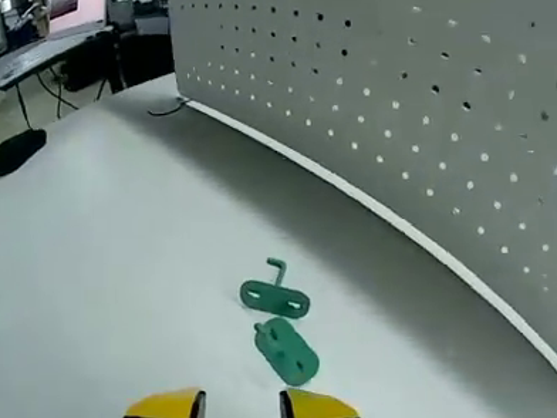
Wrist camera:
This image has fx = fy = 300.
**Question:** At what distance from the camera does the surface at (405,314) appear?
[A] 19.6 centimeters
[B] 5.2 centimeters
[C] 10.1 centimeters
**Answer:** [A]

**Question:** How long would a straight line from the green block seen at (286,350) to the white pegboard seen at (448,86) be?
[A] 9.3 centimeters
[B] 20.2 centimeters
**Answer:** [B]

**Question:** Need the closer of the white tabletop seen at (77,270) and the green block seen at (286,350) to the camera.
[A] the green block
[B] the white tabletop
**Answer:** [A]

